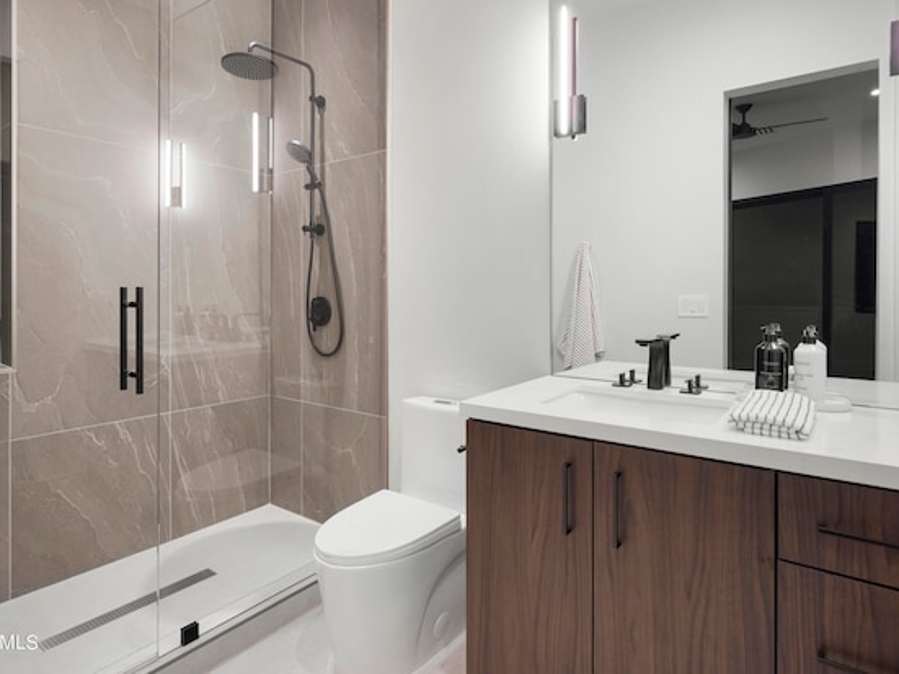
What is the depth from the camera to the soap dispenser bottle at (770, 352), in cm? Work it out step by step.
Edge pixels: (774, 322), (772, 390)
Real span across the view: about 17.3 cm
Apparent span = sqrt((774 - 772)^2 + (390 - 322)^2) = 68 px
Focal length: about 550 px
Distance from the camera = focal length * real span / apparent span = 550 * 17.3 / 68 = 139.9 cm
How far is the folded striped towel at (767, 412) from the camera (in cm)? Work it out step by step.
Edge pixels: (732, 407), (815, 419)
Real span across the view: about 16.4 cm
Apparent span = sqrt((815 - 732)^2 + (419 - 407)^2) = 84 px
Distance from the camera = focal length * real span / apparent span = 550 * 16.4 / 84 = 107.4 cm
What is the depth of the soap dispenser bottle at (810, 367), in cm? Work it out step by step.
Edge pixels: (812, 324), (812, 399)
Real span across the view: about 18.4 cm
Apparent span = 399 - 324 = 75 px
Distance from the camera = focal length * real span / apparent span = 550 * 18.4 / 75 = 134.9 cm
